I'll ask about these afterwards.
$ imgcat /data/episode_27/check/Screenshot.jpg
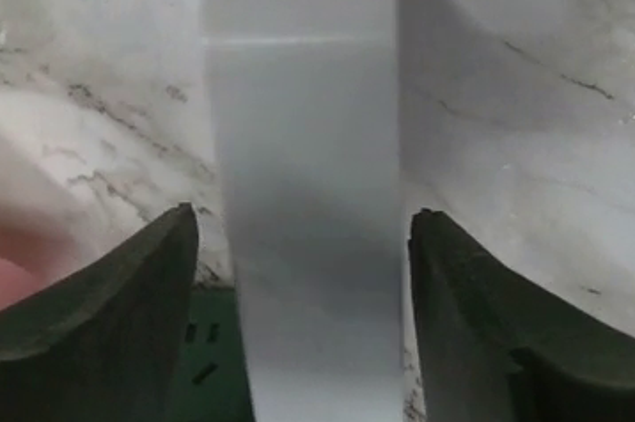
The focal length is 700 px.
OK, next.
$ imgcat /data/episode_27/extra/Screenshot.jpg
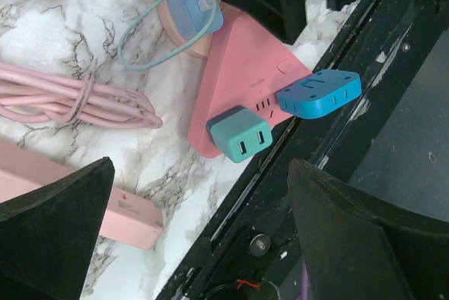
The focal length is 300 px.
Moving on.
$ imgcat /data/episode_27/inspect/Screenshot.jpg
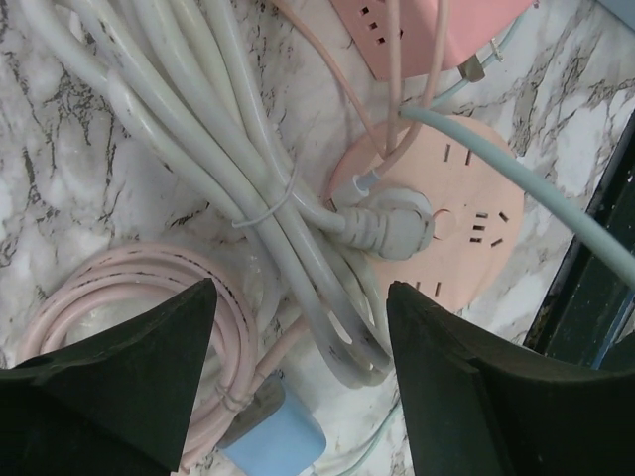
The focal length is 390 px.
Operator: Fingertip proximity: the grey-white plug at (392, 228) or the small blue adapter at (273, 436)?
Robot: grey-white plug
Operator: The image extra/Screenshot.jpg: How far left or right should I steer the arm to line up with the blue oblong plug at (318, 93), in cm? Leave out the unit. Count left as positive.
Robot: -9.4
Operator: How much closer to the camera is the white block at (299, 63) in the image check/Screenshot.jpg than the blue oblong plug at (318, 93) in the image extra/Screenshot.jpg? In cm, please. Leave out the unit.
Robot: 14.9
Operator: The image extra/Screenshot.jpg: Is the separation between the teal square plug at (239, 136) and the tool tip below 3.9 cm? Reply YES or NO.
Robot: NO
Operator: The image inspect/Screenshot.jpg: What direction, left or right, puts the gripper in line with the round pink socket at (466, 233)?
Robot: right
